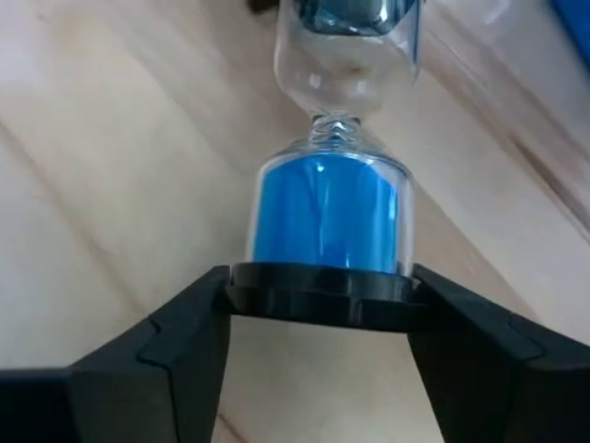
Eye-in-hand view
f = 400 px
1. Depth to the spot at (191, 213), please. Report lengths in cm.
12.7 centimetres
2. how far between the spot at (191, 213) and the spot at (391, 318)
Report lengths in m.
0.075 metres
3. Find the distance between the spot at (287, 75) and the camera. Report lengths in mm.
106 millimetres
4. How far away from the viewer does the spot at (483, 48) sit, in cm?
15.3 centimetres
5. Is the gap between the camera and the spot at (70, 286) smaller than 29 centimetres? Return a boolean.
true
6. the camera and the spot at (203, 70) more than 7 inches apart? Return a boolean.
false
